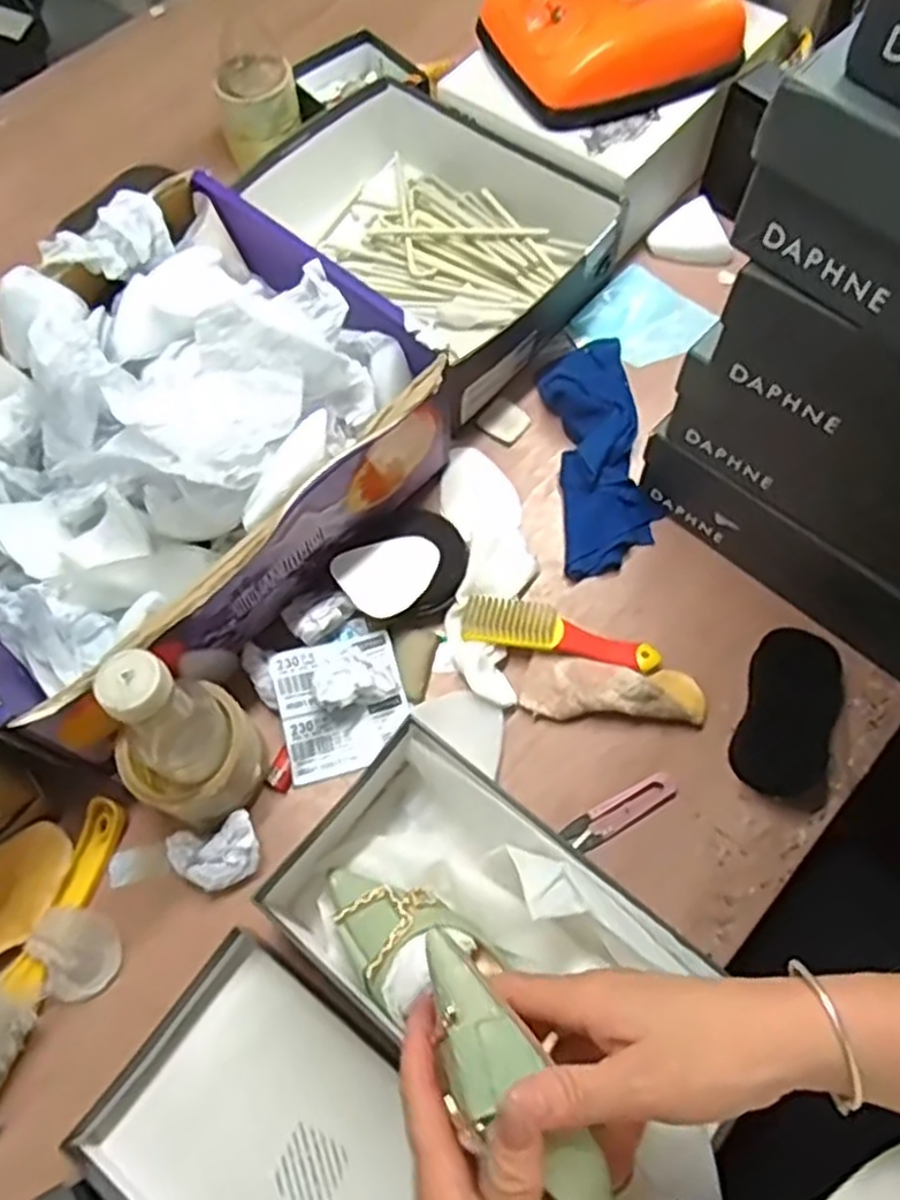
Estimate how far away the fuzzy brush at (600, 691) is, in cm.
62.2
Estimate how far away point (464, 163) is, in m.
0.738
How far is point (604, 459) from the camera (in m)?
0.694
